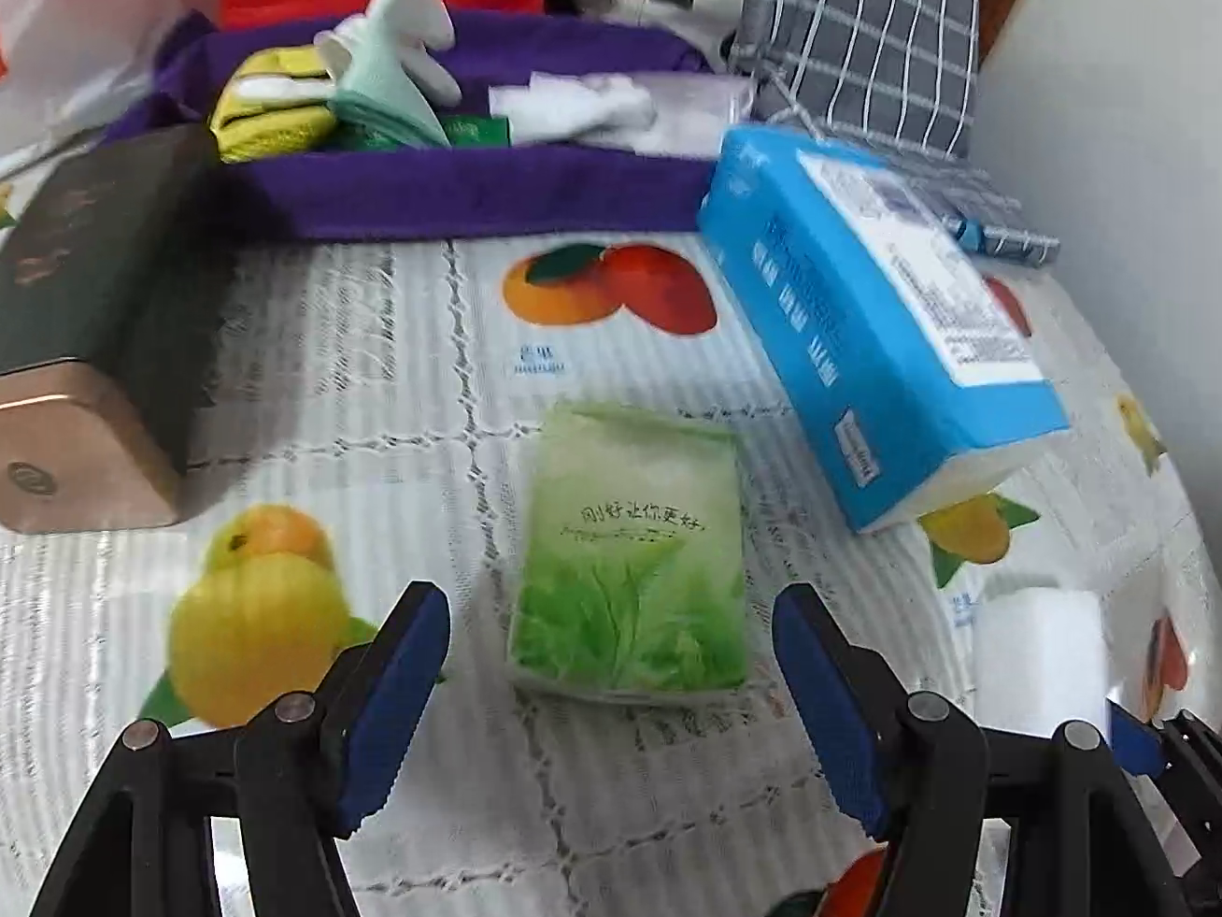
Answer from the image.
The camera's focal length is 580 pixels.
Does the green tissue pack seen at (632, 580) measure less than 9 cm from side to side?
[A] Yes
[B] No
A
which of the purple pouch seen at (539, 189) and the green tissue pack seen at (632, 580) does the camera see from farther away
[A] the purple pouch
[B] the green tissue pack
A
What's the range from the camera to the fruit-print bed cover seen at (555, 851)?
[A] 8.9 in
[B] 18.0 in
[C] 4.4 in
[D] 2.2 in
C
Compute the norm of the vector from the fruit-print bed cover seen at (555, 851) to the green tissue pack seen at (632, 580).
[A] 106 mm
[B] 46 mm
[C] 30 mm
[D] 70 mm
D
